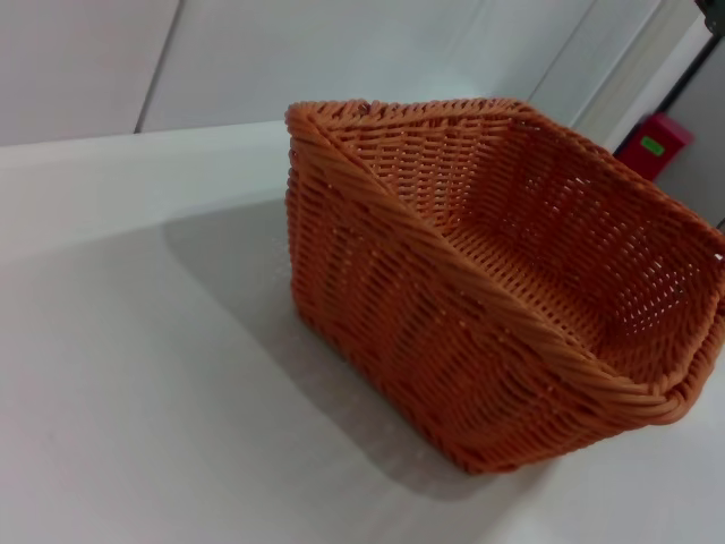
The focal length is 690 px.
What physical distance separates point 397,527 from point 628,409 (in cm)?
9.6

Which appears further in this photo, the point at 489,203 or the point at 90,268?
the point at 489,203

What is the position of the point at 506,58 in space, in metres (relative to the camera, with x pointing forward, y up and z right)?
(0.756, 0.236, 0.165)

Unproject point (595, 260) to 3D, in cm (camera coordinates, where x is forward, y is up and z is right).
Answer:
(46.7, 1.0, 16.2)

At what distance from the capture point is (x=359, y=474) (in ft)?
0.90

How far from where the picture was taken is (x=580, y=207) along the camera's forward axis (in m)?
0.47

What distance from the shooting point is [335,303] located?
30.5cm

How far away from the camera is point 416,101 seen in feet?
2.14

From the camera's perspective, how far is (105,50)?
34.2cm

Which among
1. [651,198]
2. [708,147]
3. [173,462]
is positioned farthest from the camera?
[708,147]

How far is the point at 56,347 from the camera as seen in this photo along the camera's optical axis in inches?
10.04

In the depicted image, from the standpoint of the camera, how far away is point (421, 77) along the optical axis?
2.058 feet

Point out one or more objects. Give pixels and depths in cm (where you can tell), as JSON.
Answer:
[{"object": "red box", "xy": [651, 146]}, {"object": "orange basket", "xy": [374, 285], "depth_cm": 28.2}]

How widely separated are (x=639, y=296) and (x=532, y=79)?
1.623 feet

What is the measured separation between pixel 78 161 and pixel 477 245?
25.0 cm

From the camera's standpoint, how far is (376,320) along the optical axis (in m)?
0.29

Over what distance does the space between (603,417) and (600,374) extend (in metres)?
0.02

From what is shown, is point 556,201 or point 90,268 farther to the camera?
point 556,201
